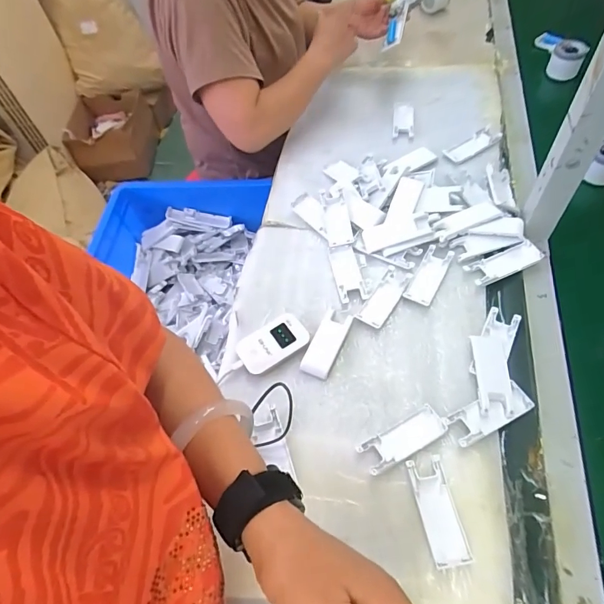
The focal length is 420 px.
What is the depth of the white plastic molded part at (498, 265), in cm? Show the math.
Endpoints: (475, 281), (542, 253)
Physical size: about 10.8 cm
Apparent size = sqrt((542 - 475)^2 + (281 - 253)^2) = 73 px
Distance from the camera = focal length * physical size / apparent size = 420 * 10.8 / 73 = 62.1 cm
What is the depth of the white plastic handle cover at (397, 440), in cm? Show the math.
Endpoints: (370, 470), (448, 422)
Physical size: about 11.0 cm
Apparent size = sqrt((448 - 370)^2 + (470 - 422)^2) = 92 px
Distance from the camera = focal length * physical size / apparent size = 420 * 11.0 / 92 = 50.2 cm
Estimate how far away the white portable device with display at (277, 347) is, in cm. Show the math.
Endpoints: (242, 363), (303, 325)
Physical size: about 10.0 cm
Apparent size = sqrt((303 - 242)^2 + (363 - 325)^2) = 72 px
Distance from the camera = focal length * physical size / apparent size = 420 * 10.0 / 72 = 58.3 cm
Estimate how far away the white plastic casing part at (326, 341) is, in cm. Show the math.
Endpoints: (347, 314), (317, 378)
Physical size: about 9.9 cm
Apparent size = sqrt((347 - 317)^2 + (378 - 314)^2) = 71 px
Distance from the camera = focal length * physical size / apparent size = 420 * 9.9 / 71 = 58.6 cm
